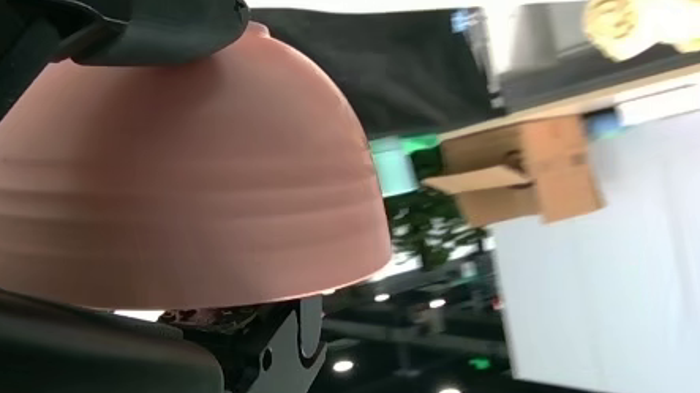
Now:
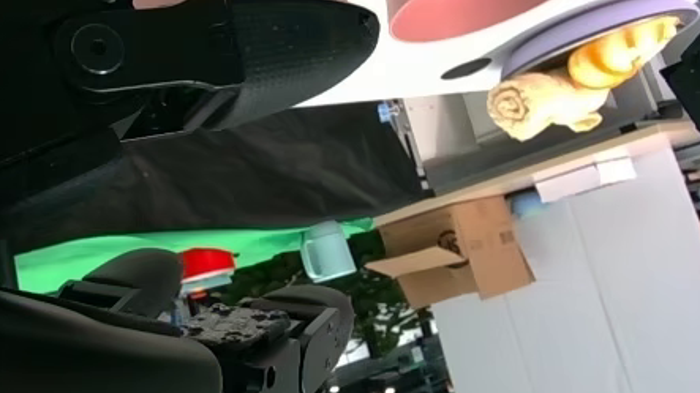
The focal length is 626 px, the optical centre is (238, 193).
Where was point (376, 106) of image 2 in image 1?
[450, 15]
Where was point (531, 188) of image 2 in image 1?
[611, 109]
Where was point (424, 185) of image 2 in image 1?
[495, 102]
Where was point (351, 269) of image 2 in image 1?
[408, 187]
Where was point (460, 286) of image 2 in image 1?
[522, 207]
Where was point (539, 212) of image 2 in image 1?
[617, 135]
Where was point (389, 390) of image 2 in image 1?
[435, 303]
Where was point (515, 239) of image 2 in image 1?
[588, 162]
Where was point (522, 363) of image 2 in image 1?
[578, 289]
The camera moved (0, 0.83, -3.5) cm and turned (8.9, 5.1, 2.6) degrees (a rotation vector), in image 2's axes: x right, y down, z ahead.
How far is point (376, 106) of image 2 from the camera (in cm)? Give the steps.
Same point in image 1: (450, 15)
Lens distortion: small
Corrected for the turn = (450, 15) rotated by (-8.9, -5.1, -2.6) degrees = (378, 112)
Shift in y = 112 - 106 = 6 px, too small to triangulate
Estimated depth ~ 106.2 cm
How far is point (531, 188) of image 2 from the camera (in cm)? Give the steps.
Same point in image 1: (611, 109)
Lens distortion: small
Corrected for the turn = (611, 109) rotated by (-8.9, -5.1, -2.6) degrees = (534, 194)
Shift in y = 194 - 188 = 6 px, too small to triangulate
Estimated depth ~ 187.8 cm
